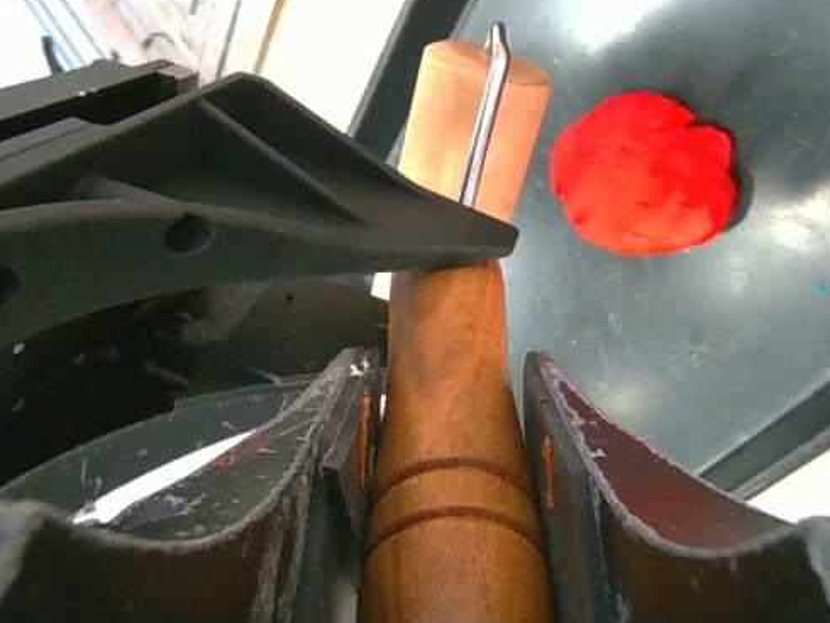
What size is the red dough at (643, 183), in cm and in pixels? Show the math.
Physical span ≈ 6.0 cm
Endpoints: (643, 93), (643, 254)
Span in pixels = 254 - 93 = 161 px
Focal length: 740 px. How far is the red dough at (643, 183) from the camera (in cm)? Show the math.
Depth = focal length × physical span / span in pixels = 740 × 6.0 / 161 = 27.6 cm
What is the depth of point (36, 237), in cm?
10.9
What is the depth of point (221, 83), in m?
0.17
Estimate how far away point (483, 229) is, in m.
0.18
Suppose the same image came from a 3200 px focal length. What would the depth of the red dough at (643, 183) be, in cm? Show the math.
Depth = focal length × physical span / span in pixels = 3200 × 6.0 / 161 = 119.3 cm
